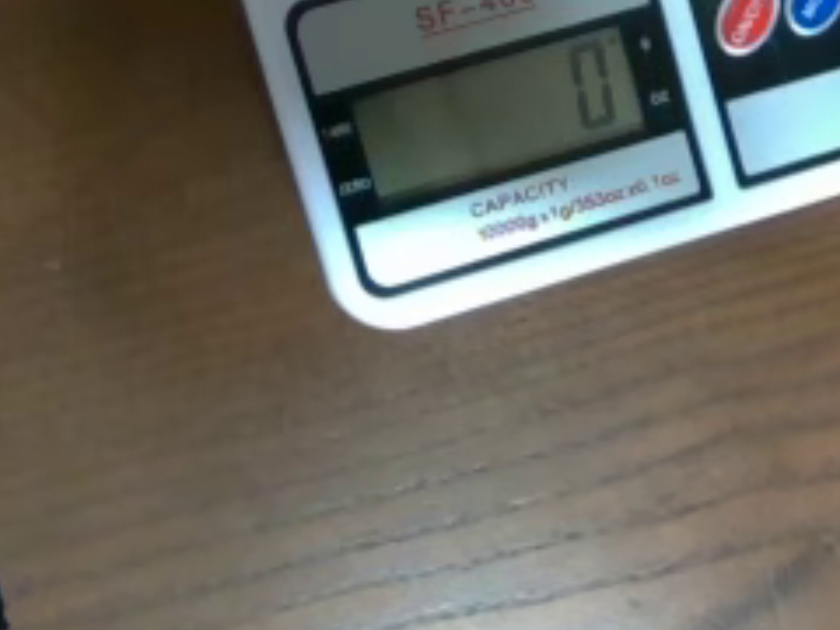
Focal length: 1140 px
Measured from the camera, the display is 20.8 centimetres away.
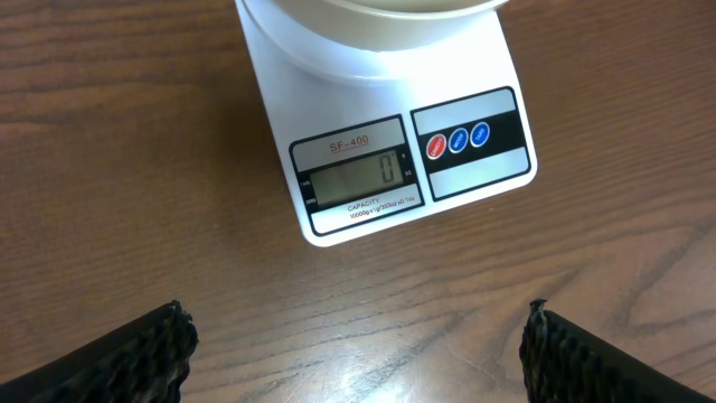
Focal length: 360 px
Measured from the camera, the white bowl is 13.7 centimetres away.
